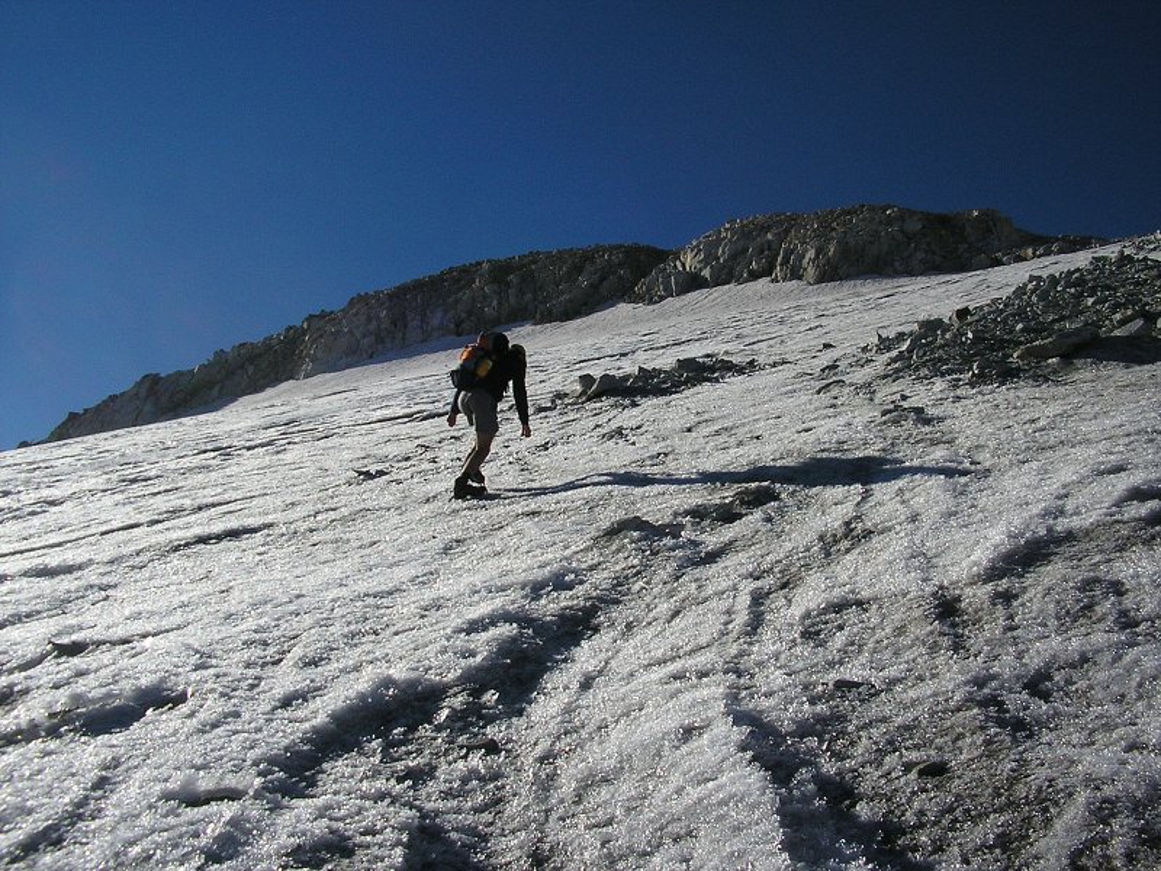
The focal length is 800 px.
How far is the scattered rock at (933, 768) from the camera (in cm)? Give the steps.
Edge pixels: (913, 773), (949, 767)
True span ≈ 11.3 cm
Span in pixels = √((949 - 913)² + (773 - 767)²) = 36 px
Distance from the camera = focal length · true span / span in pixels = 800 · 11.3 / 36 = 251.1 cm
